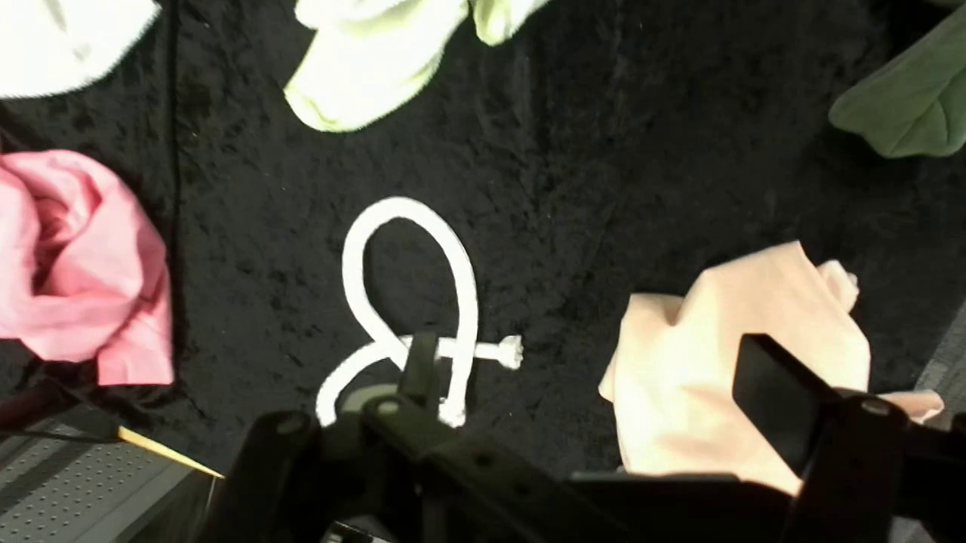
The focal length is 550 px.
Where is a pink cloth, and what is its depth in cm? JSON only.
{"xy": [85, 283], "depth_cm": 39.2}
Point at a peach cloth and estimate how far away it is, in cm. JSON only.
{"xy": [776, 296], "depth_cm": 32.0}
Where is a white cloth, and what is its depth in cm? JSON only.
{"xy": [69, 38], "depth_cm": 38.2}
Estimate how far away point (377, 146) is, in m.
0.381
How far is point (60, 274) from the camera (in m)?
0.393
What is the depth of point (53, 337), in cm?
41.2
